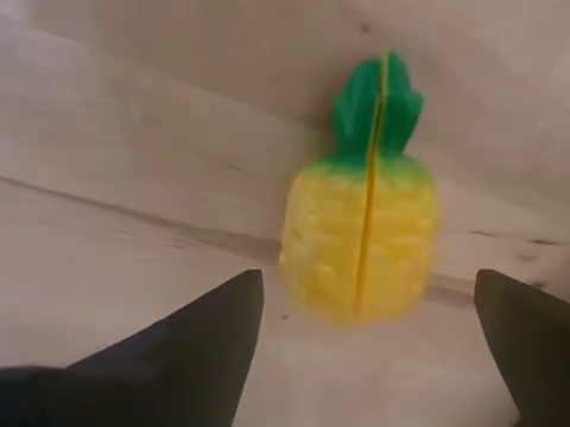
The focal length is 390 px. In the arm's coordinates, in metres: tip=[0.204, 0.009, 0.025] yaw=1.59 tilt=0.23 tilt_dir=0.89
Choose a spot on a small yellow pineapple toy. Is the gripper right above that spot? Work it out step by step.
Small yellow pineapple toy: at (361, 205)
Spot straight below the gripper: (374, 278)
Gap right in the image ≈ -0.004 m
Gap up in the image ≈ 0.020 m
Image right, in the arm's axes = (cos(yaw), sin(yaw)) = (cos(1.59), sin(1.59)) = (-0.019, 1.000)
Image up, in the arm's axes = (-sin(yaw), cos(yaw)) = (-1.000, -0.019)
Move = gap right × image right + gap up × image up = -0.004 × (-0.019, 1.000) + 0.020 × (-1.000, -0.019) = (-0.020, -0.004) m
New position = tip + move = (0.204, 0.009) + (-0.020, -0.004) = (0.184, 0.005) m
Length of the move = √((-0.020)² + (-0.004)²) = 0.02040 m
Lined up (within 0.02 m)? 0.02040 ≥ 0.02, so no
